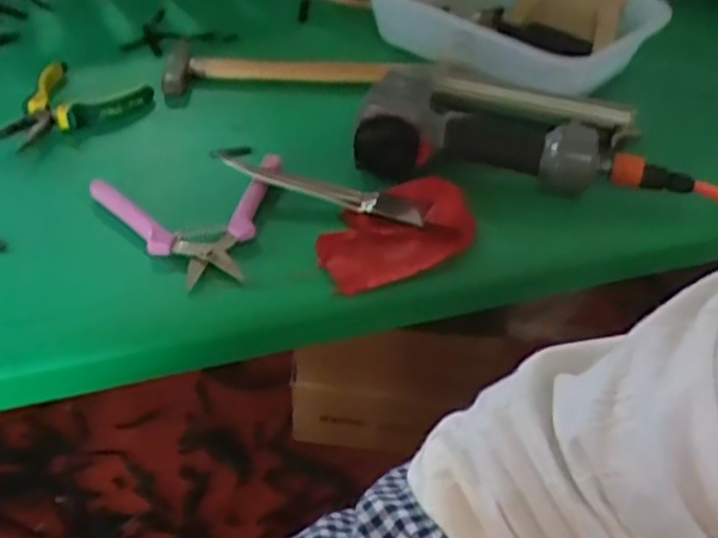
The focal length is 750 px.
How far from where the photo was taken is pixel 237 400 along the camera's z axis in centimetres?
100.0

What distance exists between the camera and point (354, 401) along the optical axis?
90.6 centimetres

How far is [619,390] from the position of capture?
0.253 metres

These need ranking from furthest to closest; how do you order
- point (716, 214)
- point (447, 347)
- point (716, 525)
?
point (447, 347) → point (716, 214) → point (716, 525)

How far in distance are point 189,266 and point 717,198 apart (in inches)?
15.90

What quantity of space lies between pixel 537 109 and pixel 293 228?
264mm

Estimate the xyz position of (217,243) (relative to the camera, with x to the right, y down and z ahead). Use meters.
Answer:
(-0.101, -0.018, 0.541)

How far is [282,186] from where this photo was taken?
58.5 centimetres

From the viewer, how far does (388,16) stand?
745 millimetres

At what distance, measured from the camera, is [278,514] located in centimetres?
90.7

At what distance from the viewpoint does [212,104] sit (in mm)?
682

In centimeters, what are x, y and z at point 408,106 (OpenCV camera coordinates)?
(4.0, -13.2, 61.5)

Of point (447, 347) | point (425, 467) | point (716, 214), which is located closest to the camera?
point (425, 467)

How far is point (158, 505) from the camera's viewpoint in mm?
874

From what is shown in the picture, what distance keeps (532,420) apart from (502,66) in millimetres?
502

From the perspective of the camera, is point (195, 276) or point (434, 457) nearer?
point (434, 457)

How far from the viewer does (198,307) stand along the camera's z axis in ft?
1.703

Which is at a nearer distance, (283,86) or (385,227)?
(385,227)

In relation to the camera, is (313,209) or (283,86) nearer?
(313,209)

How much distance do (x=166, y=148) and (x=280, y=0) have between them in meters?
0.291

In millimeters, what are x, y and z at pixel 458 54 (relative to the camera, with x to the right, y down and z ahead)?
(94, -202, 710)

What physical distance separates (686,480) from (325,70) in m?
0.532

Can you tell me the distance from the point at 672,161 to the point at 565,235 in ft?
0.805
